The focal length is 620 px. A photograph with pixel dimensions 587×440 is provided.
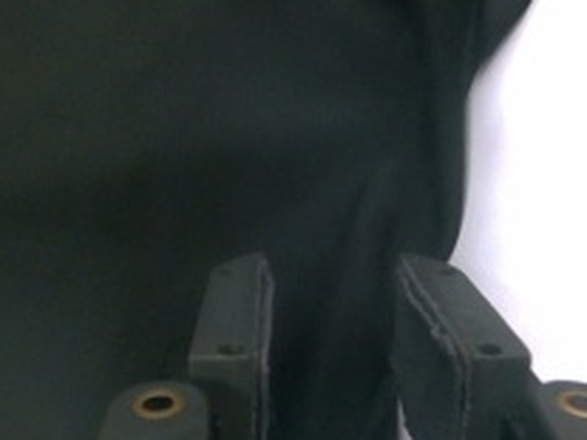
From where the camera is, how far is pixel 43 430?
0.145 meters

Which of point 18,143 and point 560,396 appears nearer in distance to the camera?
point 560,396

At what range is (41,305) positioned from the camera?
0.157 metres

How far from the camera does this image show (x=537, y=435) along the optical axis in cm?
6.5

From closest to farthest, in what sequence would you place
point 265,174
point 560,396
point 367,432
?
point 560,396, point 367,432, point 265,174

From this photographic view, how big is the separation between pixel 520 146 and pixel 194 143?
9.1 centimetres

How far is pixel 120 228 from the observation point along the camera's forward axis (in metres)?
0.164

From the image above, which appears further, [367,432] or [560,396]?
[367,432]

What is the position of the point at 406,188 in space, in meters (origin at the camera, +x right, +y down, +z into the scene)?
(0.031, -0.008, 0.170)

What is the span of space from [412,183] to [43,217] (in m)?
0.100

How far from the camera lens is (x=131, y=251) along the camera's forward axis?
0.536ft

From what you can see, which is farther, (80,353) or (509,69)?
(509,69)

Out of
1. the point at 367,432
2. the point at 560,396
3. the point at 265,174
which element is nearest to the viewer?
the point at 560,396

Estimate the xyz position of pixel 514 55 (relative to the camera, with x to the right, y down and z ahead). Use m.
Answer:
(0.066, -0.049, 0.189)

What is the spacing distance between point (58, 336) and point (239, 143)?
0.229 ft

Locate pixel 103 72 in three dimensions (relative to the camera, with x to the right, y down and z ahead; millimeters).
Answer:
(-52, -40, 170)

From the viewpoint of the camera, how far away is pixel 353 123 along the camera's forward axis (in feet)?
0.574

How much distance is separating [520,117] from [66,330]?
0.138m

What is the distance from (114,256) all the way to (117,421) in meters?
0.101

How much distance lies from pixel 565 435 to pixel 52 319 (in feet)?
0.431

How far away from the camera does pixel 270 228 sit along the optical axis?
165 mm

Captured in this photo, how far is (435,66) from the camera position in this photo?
0.182 meters

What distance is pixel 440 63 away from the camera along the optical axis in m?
0.182
